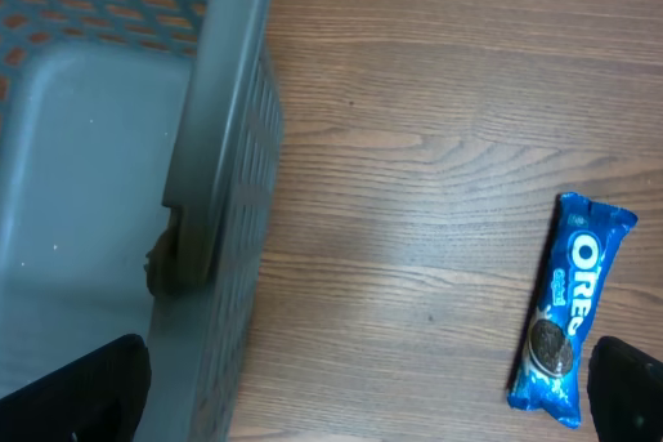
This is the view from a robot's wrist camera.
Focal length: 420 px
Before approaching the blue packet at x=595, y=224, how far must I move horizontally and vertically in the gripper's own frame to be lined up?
right: 20.2 centimetres, then down: 9.9 centimetres

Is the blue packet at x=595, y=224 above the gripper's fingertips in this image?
yes

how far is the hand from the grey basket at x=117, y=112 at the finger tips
39.2 centimetres

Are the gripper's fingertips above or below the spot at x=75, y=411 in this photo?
above

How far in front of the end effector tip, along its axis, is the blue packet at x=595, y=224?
25.1 centimetres

